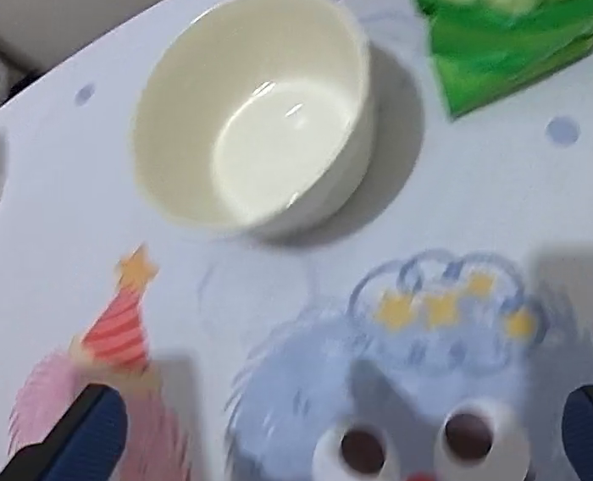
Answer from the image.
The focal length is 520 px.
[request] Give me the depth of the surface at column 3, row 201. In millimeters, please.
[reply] Roughly 356 millimeters.
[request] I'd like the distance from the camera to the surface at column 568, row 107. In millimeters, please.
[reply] 203 millimeters.
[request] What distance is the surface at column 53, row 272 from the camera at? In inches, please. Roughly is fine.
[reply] Roughly 12 inches.
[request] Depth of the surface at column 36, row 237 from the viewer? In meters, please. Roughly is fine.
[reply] Looks like 0.33 meters.
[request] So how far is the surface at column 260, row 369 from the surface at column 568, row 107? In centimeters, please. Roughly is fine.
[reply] Around 18 centimeters.
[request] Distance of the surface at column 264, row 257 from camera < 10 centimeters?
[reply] No
